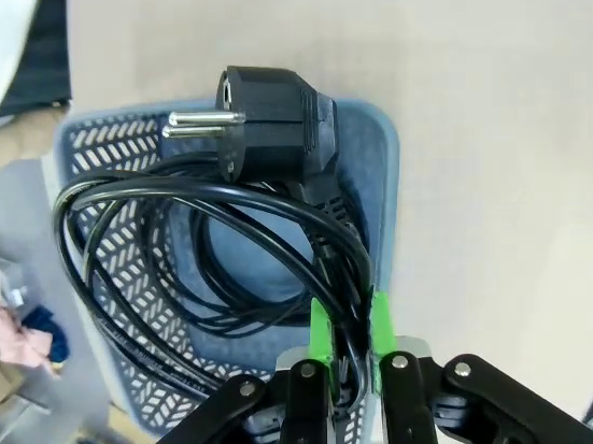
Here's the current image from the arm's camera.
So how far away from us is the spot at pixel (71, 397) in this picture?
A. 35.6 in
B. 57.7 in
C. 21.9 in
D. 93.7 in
D.
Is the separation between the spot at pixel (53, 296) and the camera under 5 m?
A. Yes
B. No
A.
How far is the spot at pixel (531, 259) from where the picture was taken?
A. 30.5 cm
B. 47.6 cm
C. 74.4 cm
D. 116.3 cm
A.
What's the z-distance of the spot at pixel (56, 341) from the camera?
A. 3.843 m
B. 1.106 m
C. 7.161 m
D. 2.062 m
D.
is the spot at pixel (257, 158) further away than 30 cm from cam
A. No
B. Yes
A.
